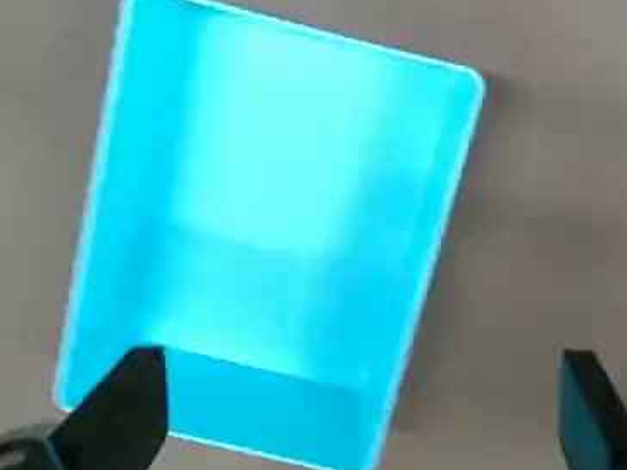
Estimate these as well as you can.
**Question:** If I wanted my jaws lined up with the blue tray at (279, 160), how far would I slide sideways? [cm] Round it.
**Answer:** 10 centimetres to the left

